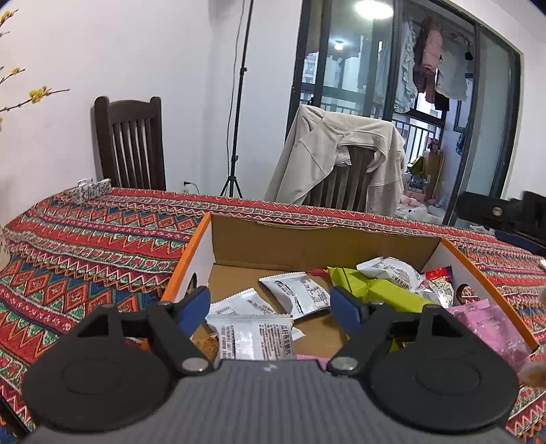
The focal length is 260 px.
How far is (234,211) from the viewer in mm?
478

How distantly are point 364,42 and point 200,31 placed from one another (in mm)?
1229

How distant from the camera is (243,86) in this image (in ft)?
4.707

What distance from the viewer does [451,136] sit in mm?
2850

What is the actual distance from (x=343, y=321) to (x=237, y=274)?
0.673 ft

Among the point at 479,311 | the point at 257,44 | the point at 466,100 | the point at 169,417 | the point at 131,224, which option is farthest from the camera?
the point at 466,100

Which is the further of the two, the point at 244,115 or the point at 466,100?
the point at 466,100

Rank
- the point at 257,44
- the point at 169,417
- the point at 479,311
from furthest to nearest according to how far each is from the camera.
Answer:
1. the point at 257,44
2. the point at 479,311
3. the point at 169,417

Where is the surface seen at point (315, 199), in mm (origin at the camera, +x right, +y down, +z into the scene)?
(198, -124, 1105)

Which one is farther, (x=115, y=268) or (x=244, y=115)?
(x=244, y=115)

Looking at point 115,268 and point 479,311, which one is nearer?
point 479,311

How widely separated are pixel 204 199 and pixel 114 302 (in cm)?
31.8

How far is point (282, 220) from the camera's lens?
46.6 cm

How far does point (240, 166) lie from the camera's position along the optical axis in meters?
1.656

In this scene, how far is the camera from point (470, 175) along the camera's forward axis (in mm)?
1863

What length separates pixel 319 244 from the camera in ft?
1.017

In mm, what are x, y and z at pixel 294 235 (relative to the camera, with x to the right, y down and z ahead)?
(28, 9, 306)

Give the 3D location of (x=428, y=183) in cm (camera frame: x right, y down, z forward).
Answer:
(239.2, -67.0, 329.1)

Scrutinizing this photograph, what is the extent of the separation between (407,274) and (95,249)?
0.412 metres

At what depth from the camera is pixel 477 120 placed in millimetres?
1606

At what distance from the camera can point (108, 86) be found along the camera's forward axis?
56.9 centimetres

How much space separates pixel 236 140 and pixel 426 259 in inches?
55.05

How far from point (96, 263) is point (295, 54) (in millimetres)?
1794
